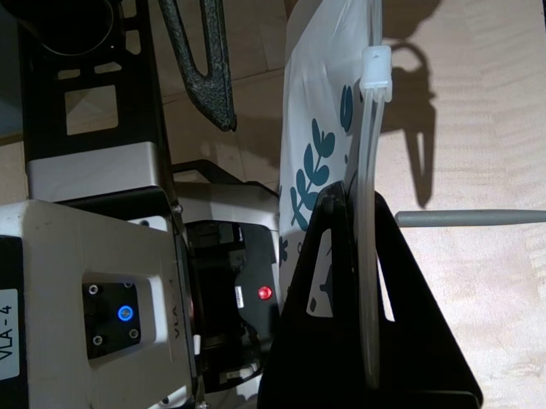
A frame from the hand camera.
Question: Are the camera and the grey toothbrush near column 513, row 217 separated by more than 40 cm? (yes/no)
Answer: no

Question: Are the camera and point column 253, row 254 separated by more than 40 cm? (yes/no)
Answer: yes

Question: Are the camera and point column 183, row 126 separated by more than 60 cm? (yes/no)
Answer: yes

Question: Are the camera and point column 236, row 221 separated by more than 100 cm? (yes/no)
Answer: no

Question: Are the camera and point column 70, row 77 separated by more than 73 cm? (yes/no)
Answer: no

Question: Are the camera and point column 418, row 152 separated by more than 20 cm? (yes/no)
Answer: yes

